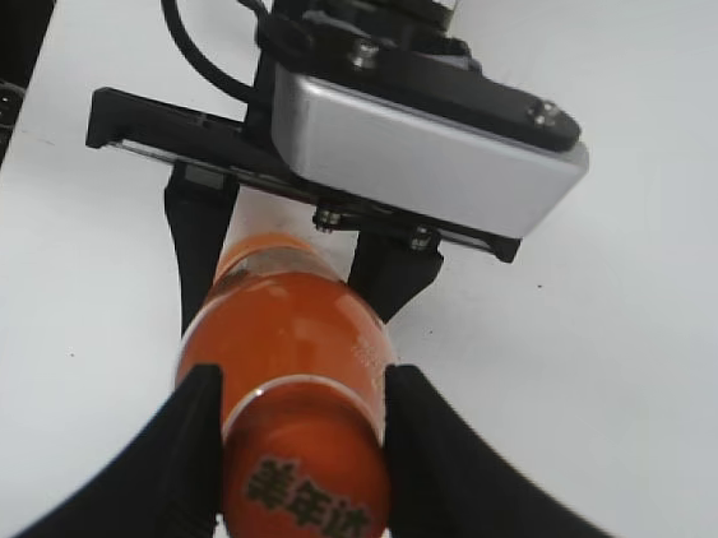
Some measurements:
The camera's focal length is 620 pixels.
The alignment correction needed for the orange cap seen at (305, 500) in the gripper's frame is 1 mm to the left and 2 mm down.
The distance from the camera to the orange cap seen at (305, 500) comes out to 103 mm.
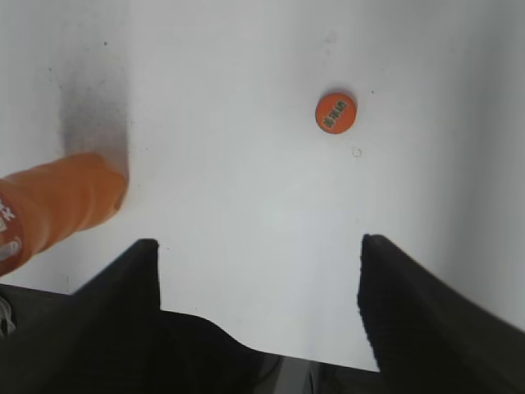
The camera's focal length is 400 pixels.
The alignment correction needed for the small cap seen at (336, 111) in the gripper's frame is 54 mm to the right and 5 mm up.
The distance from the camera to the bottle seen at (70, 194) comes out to 273 mm.
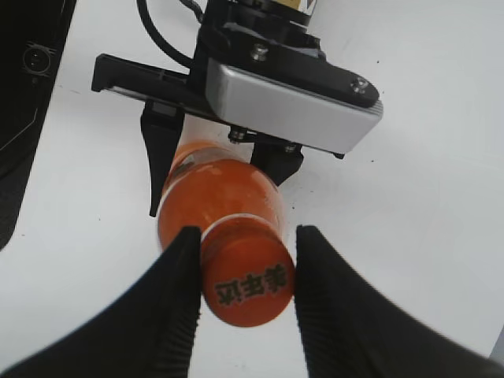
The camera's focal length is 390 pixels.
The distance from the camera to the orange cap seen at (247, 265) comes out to 116 mm.
